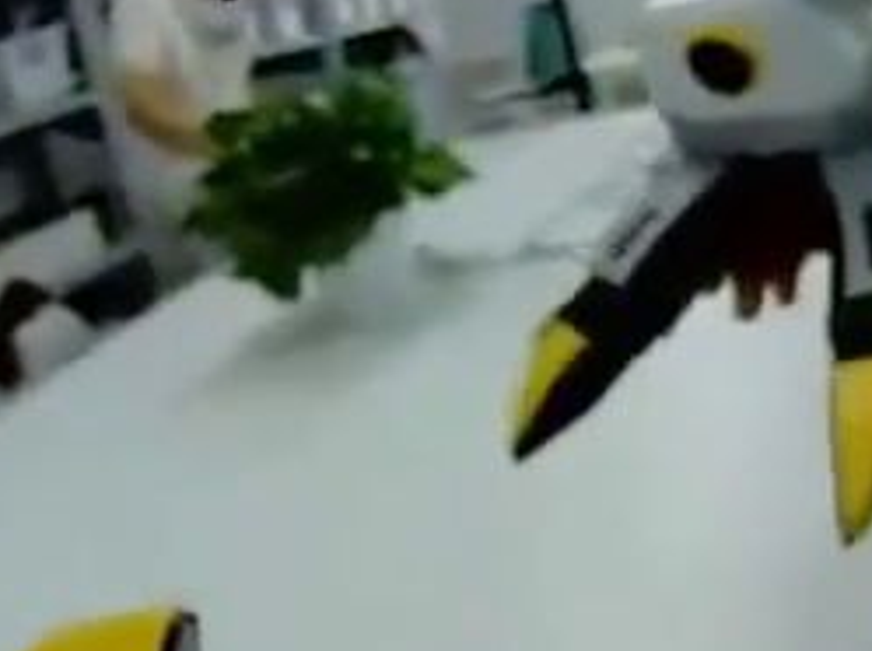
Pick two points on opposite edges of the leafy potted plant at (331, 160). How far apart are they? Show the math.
Actual size ≈ 28.7 cm
Edges: (256, 282), (381, 80)
Apparent size = √((381 − 256)² + (282 − 80)²) = 238 px
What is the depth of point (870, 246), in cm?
21.3
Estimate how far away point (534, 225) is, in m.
1.127
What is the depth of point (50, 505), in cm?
62.5
